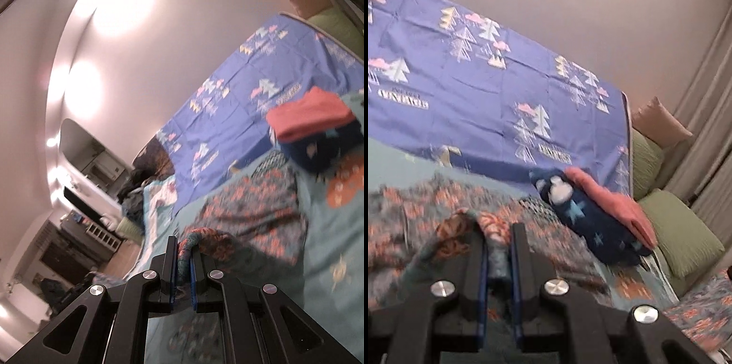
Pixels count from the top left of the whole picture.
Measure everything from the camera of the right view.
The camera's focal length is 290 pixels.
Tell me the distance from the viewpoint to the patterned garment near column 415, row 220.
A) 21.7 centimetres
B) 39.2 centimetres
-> B
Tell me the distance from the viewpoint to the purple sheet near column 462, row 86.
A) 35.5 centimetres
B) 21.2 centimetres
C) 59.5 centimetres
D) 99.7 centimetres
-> D
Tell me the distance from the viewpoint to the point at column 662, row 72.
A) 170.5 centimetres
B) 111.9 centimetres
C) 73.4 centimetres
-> A
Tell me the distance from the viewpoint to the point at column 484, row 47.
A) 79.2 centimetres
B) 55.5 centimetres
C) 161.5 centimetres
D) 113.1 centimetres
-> D
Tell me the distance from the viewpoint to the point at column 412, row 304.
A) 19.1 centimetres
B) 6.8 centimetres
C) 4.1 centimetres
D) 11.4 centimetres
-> B
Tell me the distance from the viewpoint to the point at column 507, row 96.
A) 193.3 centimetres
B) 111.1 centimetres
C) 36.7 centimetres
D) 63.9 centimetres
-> B
